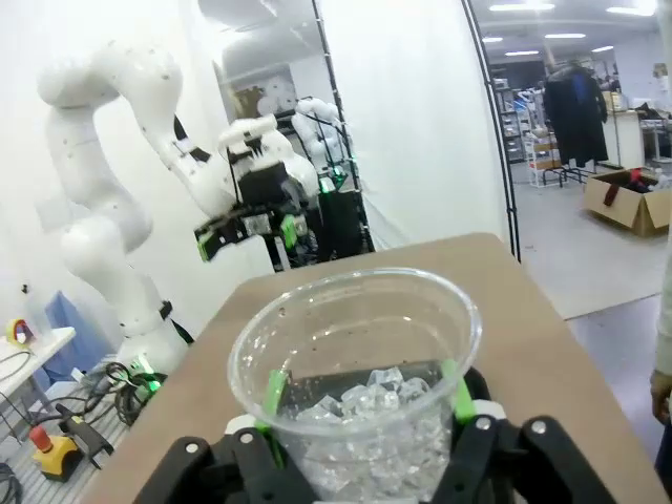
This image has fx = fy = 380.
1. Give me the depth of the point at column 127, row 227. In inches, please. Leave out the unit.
26.3
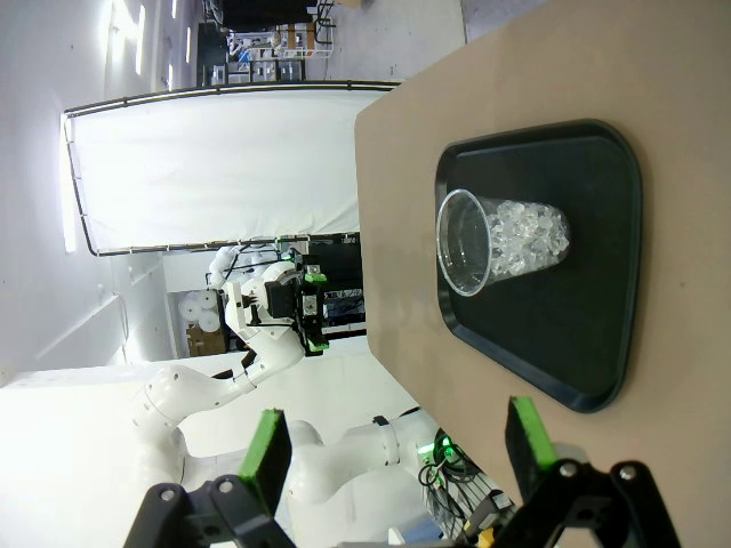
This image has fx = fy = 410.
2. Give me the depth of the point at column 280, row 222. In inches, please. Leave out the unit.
97.6
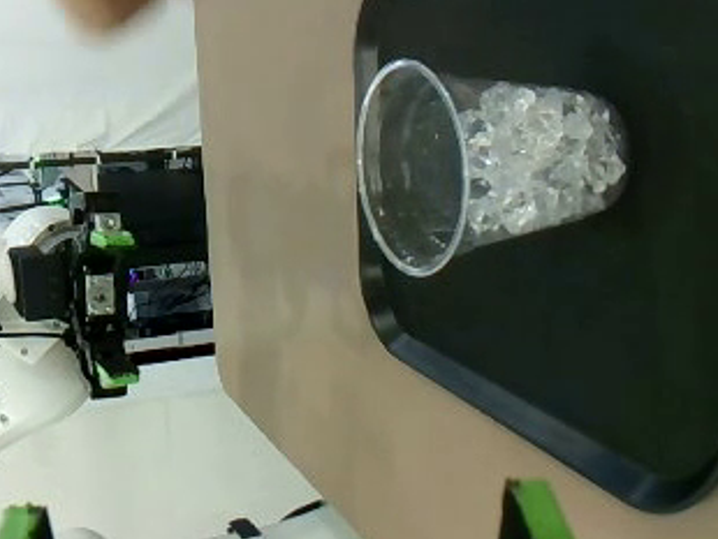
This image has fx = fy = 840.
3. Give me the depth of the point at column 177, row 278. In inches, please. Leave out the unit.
136.3
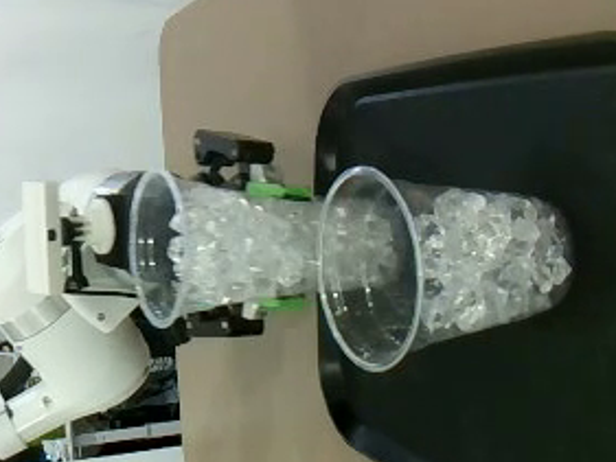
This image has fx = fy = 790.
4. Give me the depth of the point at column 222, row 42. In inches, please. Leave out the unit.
30.7
